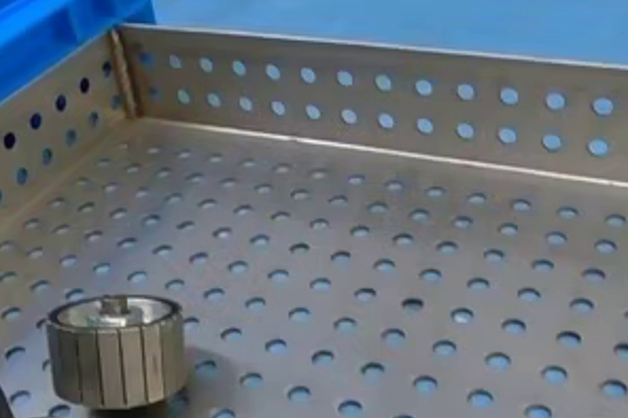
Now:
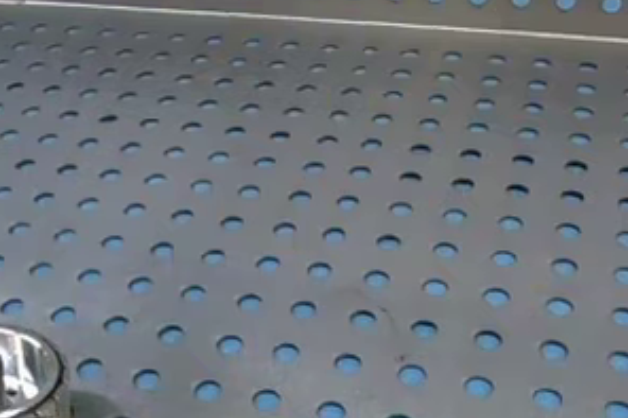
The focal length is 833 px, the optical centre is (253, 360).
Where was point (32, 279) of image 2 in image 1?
out of view
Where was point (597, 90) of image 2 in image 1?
out of view
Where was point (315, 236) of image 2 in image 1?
out of view
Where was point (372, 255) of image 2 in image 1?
out of view
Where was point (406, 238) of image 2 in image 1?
out of view
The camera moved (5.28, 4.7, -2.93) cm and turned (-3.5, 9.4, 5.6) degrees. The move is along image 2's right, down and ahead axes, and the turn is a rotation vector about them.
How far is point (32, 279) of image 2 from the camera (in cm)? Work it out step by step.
In image 1: out of view, so can't triangulate
Depth ≈ 22.1 cm
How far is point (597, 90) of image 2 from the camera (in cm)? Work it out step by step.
In image 1: out of view, so can't triangulate
Depth ≈ 25.7 cm
